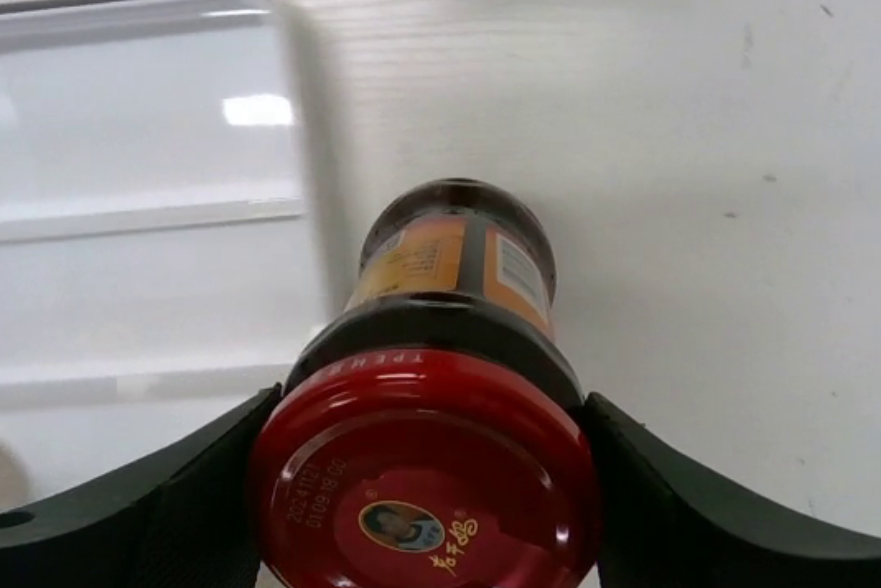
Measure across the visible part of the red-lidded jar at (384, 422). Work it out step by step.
Physical size ≈ 5.9 cm
Endpoints: (255, 445), (578, 389)
Apparent size = √((578 - 255)² + (445 - 389)²) = 328 px
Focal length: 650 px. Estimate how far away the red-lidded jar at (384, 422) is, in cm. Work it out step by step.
Depth = focal length · physical size / apparent size = 650 · 5.9 / 328 = 11.7 cm
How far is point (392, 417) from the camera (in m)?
0.104
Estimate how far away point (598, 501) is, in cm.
11.5
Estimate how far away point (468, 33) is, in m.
0.263
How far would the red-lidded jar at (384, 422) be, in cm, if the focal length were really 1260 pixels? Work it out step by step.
Depth = focal length · physical size / apparent size = 1260 · 5.9 / 328 = 22.7 cm
